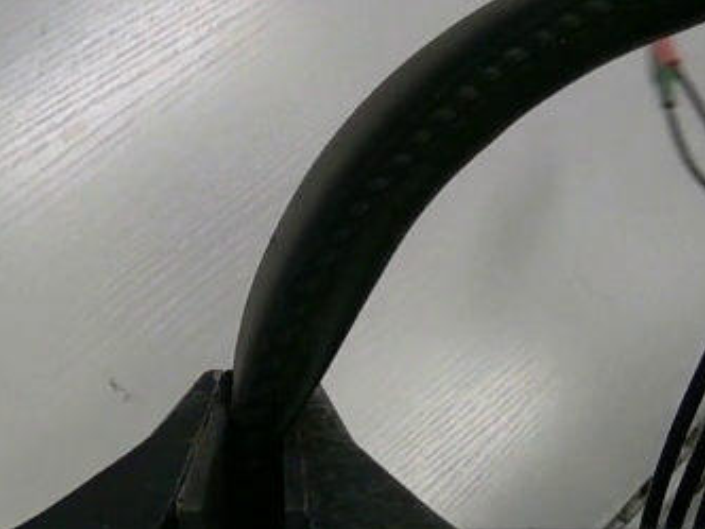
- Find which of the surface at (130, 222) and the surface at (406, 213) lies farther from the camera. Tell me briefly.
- The surface at (130, 222), I'd say.
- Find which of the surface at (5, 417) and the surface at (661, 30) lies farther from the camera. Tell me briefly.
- The surface at (5, 417), I'd say.
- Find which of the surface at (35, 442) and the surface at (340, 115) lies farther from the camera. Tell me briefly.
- The surface at (340, 115), I'd say.
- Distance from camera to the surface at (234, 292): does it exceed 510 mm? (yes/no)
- No
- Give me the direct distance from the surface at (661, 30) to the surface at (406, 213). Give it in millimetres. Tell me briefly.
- Around 39 mm, point to point.
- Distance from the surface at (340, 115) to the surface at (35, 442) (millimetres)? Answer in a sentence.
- I get 188 mm.
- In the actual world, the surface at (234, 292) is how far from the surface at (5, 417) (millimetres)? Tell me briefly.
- Estimated: 102 mm.
